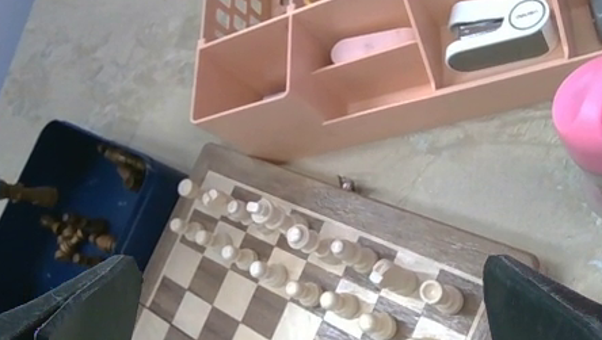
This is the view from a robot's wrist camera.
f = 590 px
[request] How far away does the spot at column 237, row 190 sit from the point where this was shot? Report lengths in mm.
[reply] About 458 mm
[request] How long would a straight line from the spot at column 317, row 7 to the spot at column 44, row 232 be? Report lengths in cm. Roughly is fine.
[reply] About 39 cm
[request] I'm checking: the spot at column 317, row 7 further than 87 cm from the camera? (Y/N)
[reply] N
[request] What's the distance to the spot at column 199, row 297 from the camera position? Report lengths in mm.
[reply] About 441 mm
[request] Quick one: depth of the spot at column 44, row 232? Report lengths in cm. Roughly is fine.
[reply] About 61 cm
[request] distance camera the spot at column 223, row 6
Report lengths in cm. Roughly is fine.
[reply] About 47 cm
